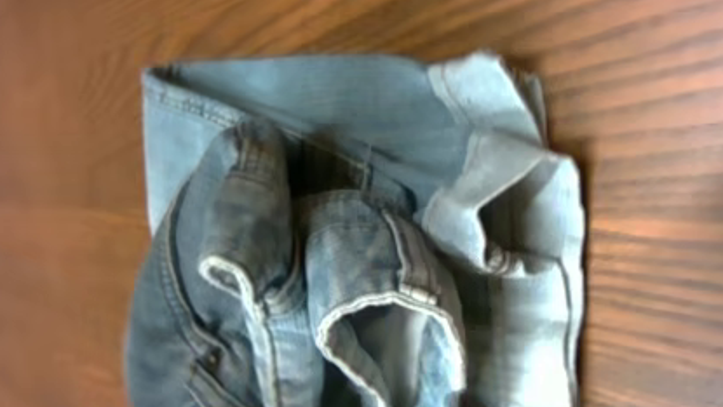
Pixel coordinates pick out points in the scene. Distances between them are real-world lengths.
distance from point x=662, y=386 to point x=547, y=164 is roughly 9.2 cm
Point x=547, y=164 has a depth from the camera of 19.6 cm.
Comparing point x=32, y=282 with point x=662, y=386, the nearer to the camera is point x=662, y=386.
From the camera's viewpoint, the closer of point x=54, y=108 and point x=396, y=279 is point x=396, y=279.
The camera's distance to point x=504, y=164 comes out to 18.2 cm.
